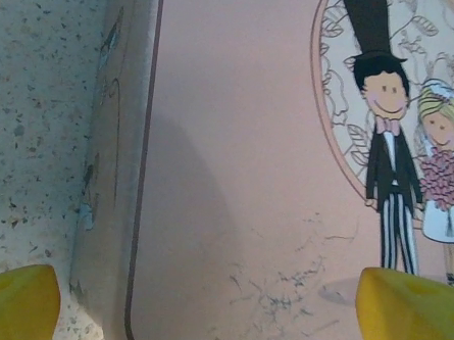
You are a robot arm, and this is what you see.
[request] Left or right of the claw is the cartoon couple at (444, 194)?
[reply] Easy: right.
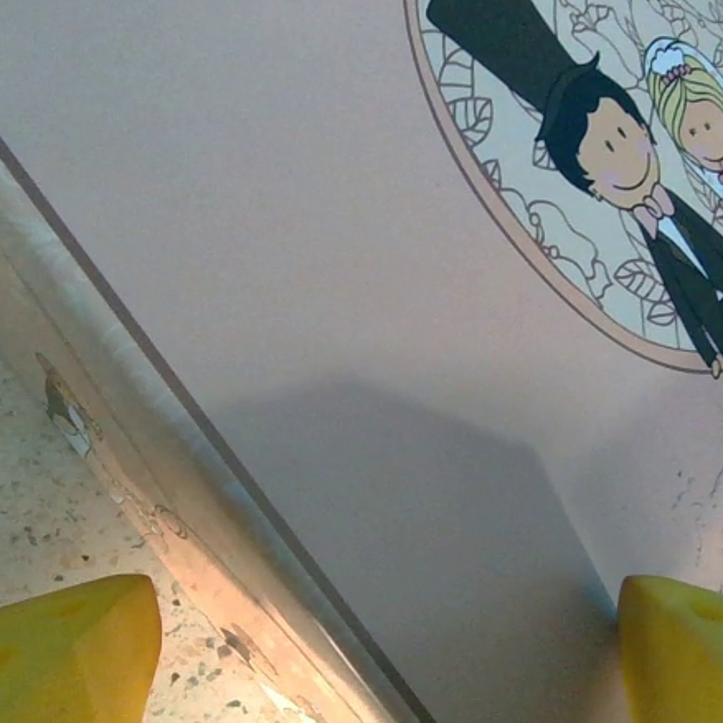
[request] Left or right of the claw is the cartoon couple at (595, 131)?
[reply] Easy: right.
